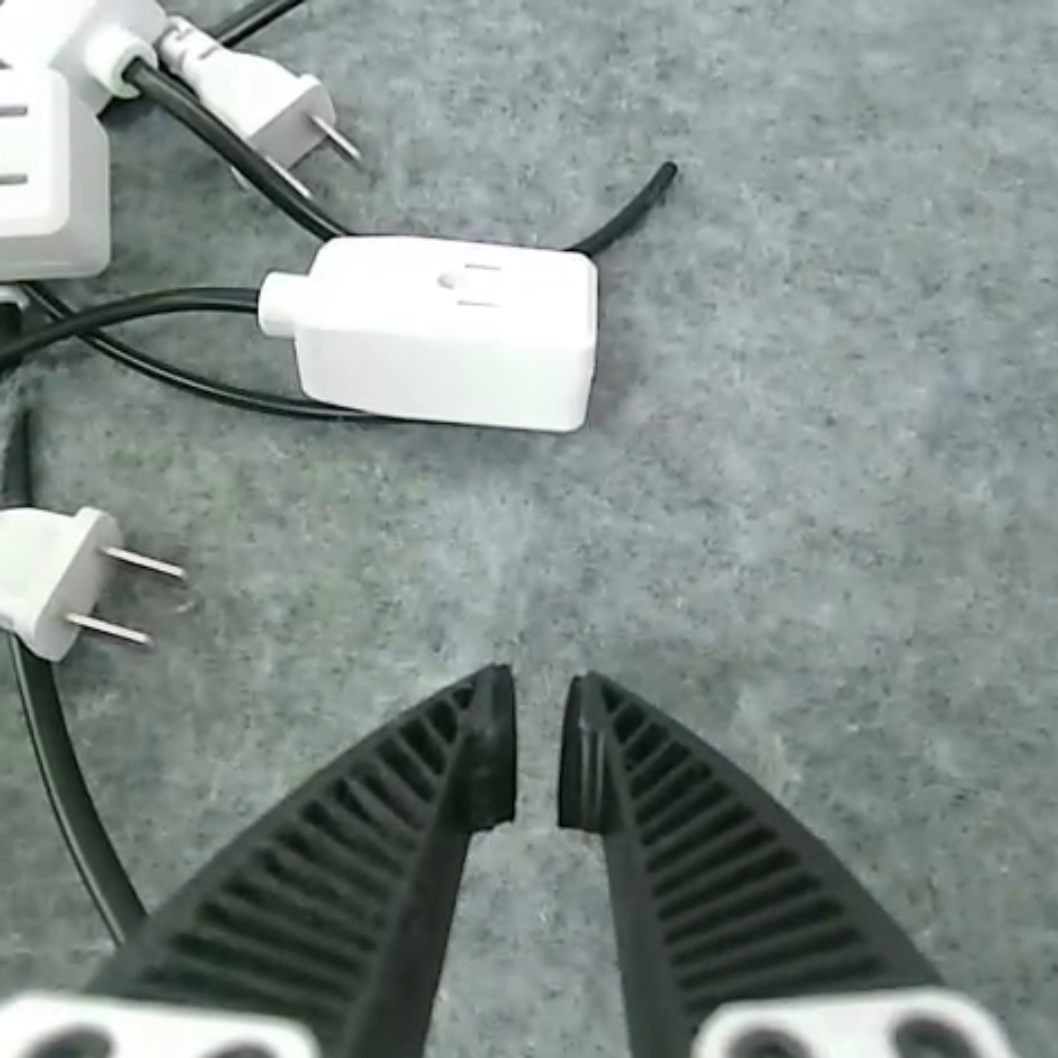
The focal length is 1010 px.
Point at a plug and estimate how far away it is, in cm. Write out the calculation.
Location: (441, 331)
Edge pixels: (259, 315), (597, 344)
Size in pixels = √((597 − 259)² + (344 − 315)²) = 339 px
Physical size ≈ 5.7 cm
Depth = focal length × physical size ÷ size in pixels = 1010 × 5.7 ÷ 339 = 17.0 cm
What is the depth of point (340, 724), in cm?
16.8
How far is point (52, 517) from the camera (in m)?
0.166
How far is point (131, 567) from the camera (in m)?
0.177
